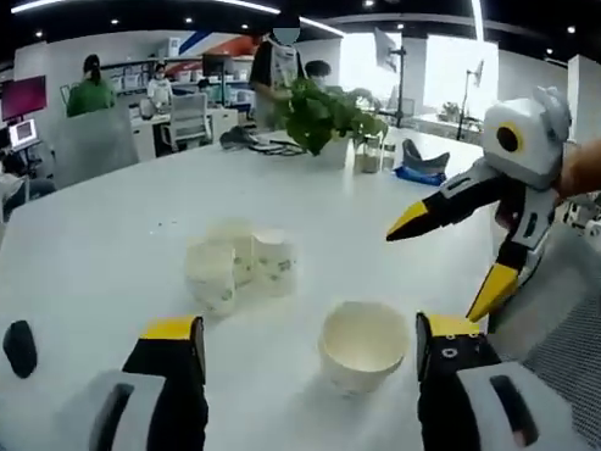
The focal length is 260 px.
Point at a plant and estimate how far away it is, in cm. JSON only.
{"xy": [318, 117], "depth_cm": 74.7}
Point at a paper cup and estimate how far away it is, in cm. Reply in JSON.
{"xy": [210, 259], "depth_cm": 27.9}
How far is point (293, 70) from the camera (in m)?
1.61
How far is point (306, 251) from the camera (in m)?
0.44
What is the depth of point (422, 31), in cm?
445.1
